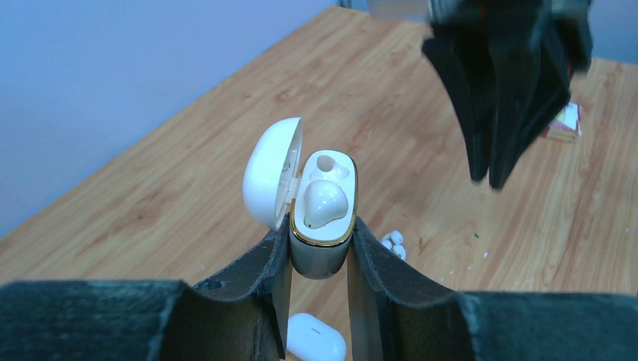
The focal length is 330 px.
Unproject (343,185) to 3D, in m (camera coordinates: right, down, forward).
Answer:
(0.007, 0.001, 0.122)

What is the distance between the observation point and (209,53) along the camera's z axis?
0.622 metres

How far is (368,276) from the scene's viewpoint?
0.085 m

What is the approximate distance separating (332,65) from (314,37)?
0.137 metres

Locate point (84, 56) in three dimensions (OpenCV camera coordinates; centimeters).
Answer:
(-34.7, -18.4, 46.4)

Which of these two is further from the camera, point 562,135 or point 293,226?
point 562,135

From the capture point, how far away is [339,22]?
30.64 inches

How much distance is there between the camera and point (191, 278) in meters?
0.393

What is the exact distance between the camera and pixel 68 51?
1.468 ft

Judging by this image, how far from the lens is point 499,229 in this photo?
0.389m

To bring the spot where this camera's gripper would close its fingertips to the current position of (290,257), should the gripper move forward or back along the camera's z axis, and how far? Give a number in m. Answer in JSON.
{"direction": "back", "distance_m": 0.032}

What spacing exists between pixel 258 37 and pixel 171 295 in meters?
0.755

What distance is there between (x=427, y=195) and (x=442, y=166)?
0.192 feet

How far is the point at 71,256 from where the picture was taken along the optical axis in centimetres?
43.3

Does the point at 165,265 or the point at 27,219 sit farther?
the point at 27,219

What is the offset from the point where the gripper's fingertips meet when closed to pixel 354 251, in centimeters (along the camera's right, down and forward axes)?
(1.2, 0.6, -3.7)

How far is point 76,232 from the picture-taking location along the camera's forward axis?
458mm

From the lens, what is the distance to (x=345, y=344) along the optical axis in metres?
0.315

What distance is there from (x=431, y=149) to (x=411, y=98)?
0.419 ft

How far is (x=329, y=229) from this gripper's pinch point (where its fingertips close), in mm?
43

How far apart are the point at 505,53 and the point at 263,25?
0.639 m

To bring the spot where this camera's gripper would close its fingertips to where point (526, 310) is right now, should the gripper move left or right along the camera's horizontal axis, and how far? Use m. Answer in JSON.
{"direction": "right", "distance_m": 0.022}

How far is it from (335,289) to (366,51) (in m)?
0.510

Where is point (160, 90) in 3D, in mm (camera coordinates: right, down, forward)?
(-291, -165, 573)

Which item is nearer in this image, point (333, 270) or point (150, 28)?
point (333, 270)

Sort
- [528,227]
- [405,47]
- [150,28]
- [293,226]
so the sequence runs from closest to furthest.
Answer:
[293,226] < [528,227] < [150,28] < [405,47]

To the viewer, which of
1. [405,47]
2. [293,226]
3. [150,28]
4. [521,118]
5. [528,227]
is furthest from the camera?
[405,47]
